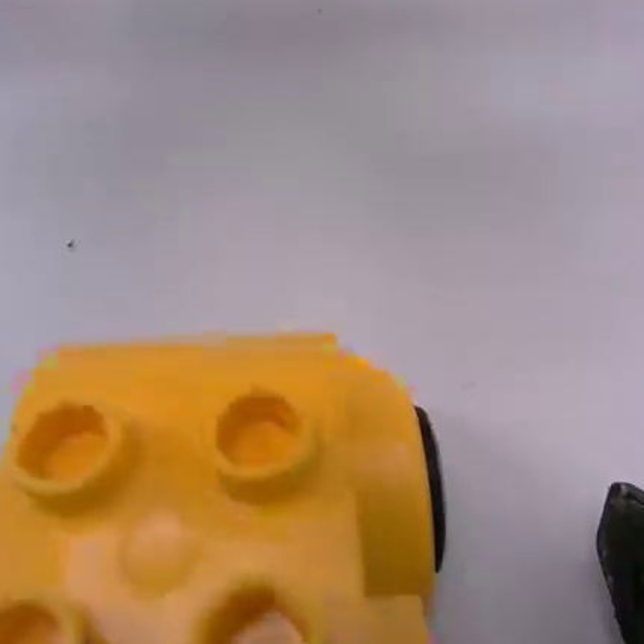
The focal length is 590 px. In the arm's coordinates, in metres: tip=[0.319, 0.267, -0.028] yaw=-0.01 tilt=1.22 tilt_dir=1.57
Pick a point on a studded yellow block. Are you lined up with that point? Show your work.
Studded yellow block: pixel (140, 500)
Spot straight below the gripper: (330, 553)
Offset right in the picture ≈ -0.021 m
Offset up in the picture ≈ -0.010 m (as if seen from straight overhead; perspective puts the point's pixel above the landing spot)
Picture right, in the arm's axes = (cos(yaw), sin(yaw)) = (cos(-0.01), sin(-0.01)) = (1.000, -0.010)
Picture up, in the arm's axes = (-sin(yaw), cos(yaw)) = (0.010, 1.000)
Move = offset right · picture right + offset up · picture up = -0.021 · (1.000, -0.010) + (-0.010) · (0.010, 1.000) = (-0.021, -0.010) m
New position = tip + move = (0.319, 0.267) + (-0.021, -0.010) = (0.298, 0.257) m
Distance to move = √((-0.021)² + (-0.010)²) = 0.023 m
Lined up (within 0.02 m)? 0.023 ≥ 0.02, so no
